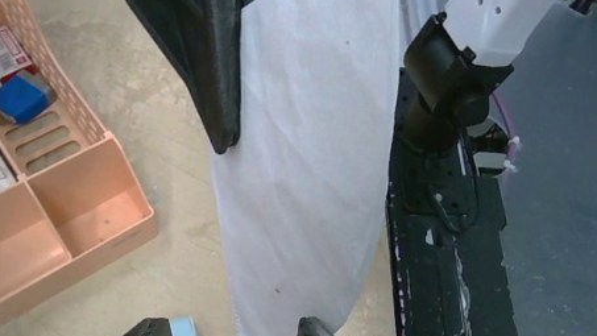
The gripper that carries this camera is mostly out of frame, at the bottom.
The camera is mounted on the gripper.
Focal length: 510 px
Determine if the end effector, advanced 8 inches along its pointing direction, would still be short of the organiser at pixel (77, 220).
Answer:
Yes
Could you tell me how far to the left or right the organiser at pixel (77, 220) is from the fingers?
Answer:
Left 6.6 inches
